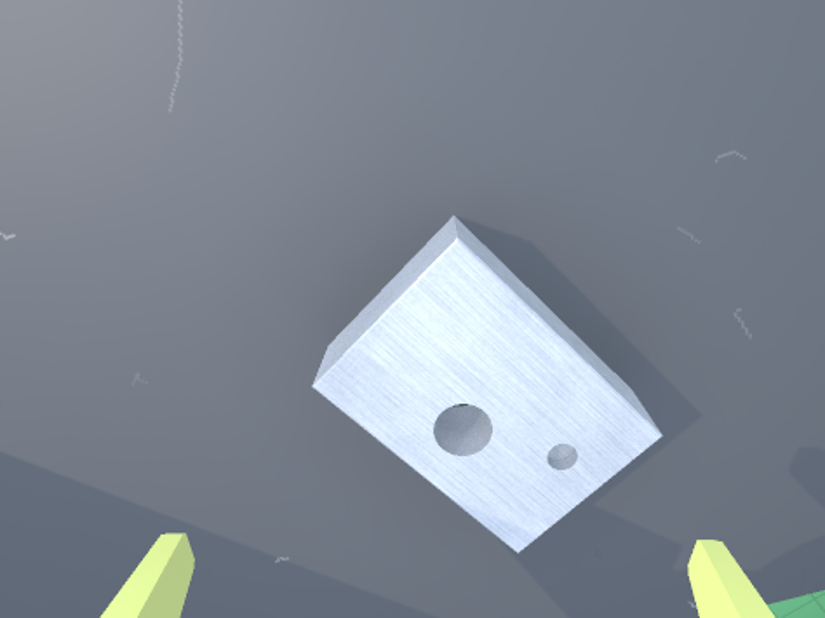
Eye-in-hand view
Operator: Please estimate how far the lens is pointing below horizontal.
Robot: 72 deg
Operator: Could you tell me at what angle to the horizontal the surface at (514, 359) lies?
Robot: 0 deg
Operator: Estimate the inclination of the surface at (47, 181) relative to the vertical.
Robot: 90 deg
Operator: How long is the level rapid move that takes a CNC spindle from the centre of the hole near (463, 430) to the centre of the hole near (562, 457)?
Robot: 1 in
